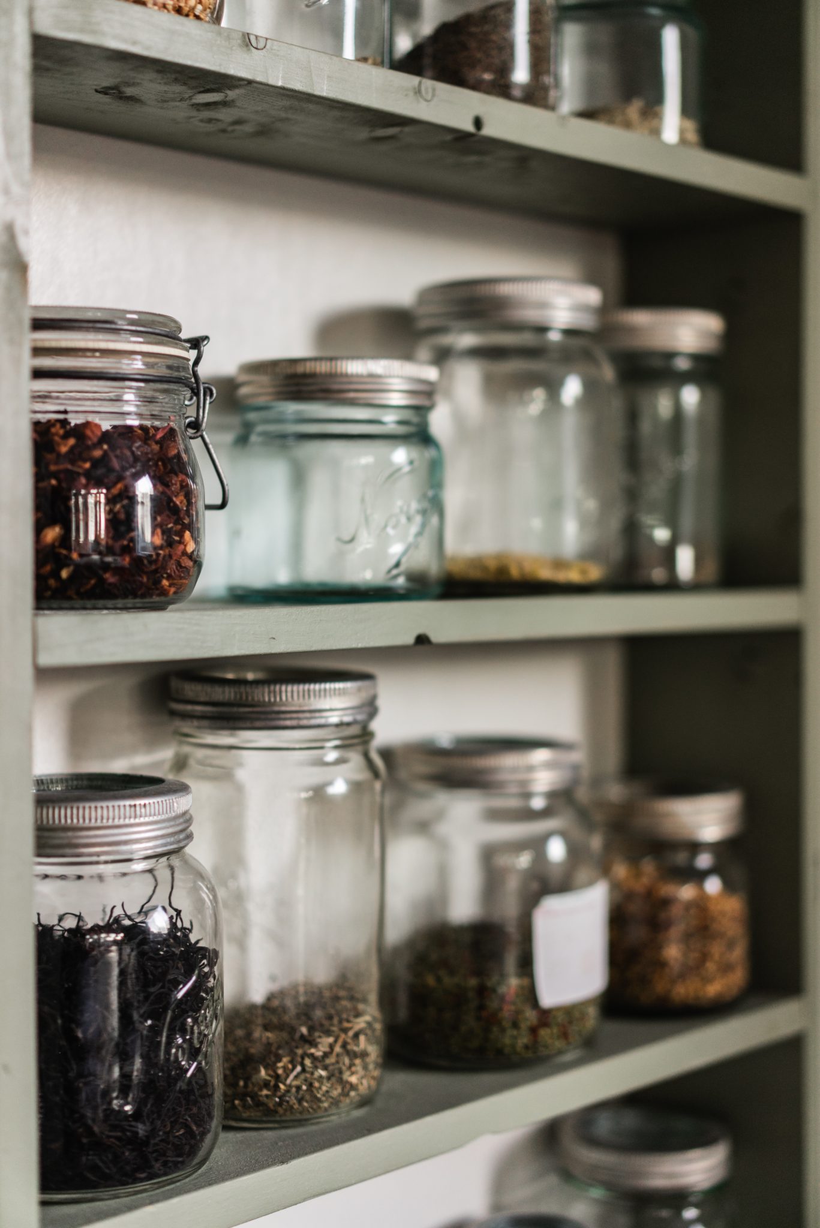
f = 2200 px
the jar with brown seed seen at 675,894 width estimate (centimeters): 6.5
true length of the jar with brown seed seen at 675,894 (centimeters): 10.9
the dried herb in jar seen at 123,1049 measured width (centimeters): 6.5
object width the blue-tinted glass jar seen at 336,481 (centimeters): 8.7
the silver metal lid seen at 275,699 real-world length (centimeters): 8.2
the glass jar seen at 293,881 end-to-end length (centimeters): 18.6
